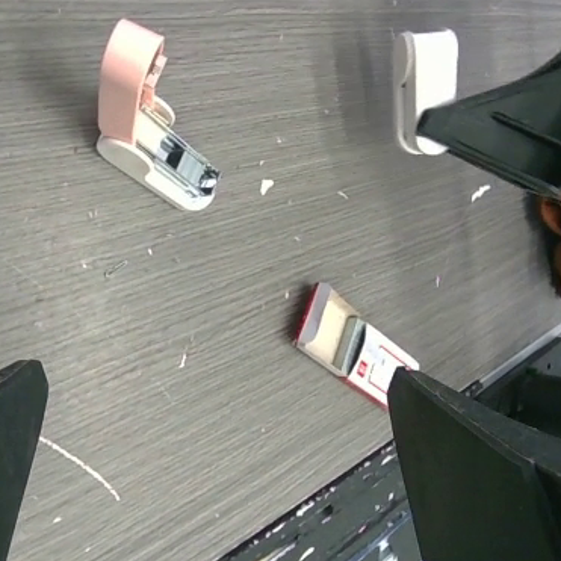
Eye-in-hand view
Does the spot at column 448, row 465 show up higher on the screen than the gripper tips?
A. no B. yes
A
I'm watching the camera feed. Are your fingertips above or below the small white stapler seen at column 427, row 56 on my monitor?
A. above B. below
B
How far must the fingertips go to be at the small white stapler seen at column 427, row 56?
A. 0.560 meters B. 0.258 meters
B
